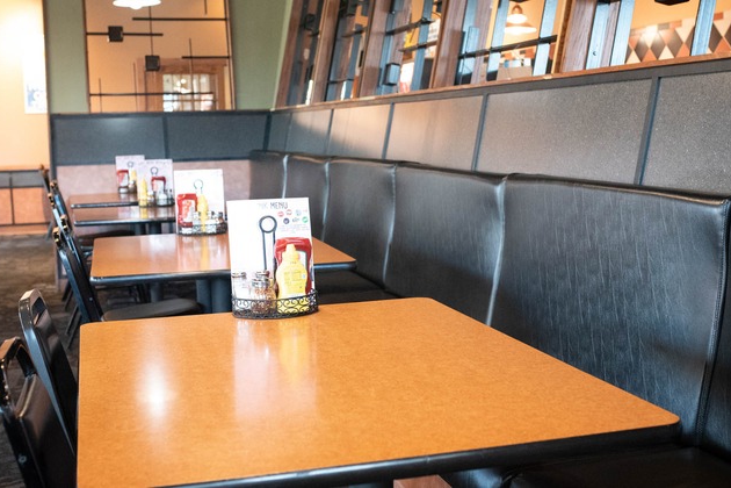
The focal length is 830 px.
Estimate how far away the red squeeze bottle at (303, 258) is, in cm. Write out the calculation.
Opposite edges: (302, 237), (304, 294)
True span ≈ 14.5 cm
Apparent span = √((304 - 302)² + (294 - 237)²) = 57 px
Distance = focal length · true span / apparent span = 830 · 14.5 / 57 = 211.1 cm
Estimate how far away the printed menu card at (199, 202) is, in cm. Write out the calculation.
Opposite edges: (199, 169), (199, 235)
True span ≈ 29.7 cm
Apparent span = 235 - 169 = 66 px
Distance = focal length · true span / apparent span = 830 · 29.7 / 66 = 373.5 cm
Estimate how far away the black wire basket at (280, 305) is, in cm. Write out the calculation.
Opposite edges: (232, 310), (318, 304)
True span ≈ 21.1 cm
Apparent span = √((318 - 232)² + (310 - 304)²) = 86 px
Distance = focal length · true span / apparent span = 830 · 21.1 / 86 = 203.6 cm
